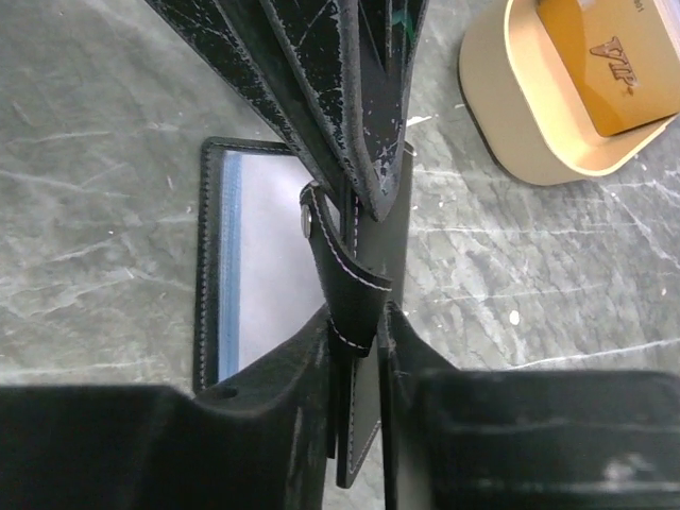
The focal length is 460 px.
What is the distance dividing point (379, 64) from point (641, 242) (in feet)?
0.857

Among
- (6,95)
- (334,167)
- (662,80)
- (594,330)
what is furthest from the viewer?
(594,330)

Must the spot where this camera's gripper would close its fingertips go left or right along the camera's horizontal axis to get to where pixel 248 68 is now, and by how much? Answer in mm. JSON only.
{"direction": "left", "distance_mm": 27}

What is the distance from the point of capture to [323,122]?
0.347 feet

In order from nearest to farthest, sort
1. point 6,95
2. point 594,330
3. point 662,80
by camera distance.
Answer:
point 6,95 < point 662,80 < point 594,330

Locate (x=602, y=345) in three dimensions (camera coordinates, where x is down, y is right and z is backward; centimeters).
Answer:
(5.6, 16.2, -27.0)

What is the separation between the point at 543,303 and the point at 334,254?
7.20 inches

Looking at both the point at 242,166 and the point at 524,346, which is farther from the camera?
the point at 524,346

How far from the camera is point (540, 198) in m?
0.255

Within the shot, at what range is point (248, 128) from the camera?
199mm

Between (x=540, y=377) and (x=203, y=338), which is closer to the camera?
(x=540, y=377)

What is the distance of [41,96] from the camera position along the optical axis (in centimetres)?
17.4

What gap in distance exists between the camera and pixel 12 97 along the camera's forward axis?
171 mm

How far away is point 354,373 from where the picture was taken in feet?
0.434

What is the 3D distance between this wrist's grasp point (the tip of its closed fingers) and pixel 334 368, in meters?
0.032

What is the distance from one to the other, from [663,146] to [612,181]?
0.060 m

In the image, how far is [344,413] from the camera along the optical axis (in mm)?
131

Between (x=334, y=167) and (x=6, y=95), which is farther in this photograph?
(x=6, y=95)

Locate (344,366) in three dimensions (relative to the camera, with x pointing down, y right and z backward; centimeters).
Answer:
(3.2, 0.2, -13.2)

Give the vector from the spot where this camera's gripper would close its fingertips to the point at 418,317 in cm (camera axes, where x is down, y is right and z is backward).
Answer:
(1.3, 3.1, -7.5)

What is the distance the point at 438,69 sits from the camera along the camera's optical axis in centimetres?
23.3

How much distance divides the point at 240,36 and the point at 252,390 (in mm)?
71

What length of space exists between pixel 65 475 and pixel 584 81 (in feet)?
0.971

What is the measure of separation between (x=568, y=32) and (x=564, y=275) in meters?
0.137

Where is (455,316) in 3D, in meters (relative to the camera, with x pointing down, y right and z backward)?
(0.031, 0.059, -0.232)

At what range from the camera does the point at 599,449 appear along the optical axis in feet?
0.096

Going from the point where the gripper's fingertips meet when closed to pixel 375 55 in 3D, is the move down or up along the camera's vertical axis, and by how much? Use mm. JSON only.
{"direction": "up", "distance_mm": 64}
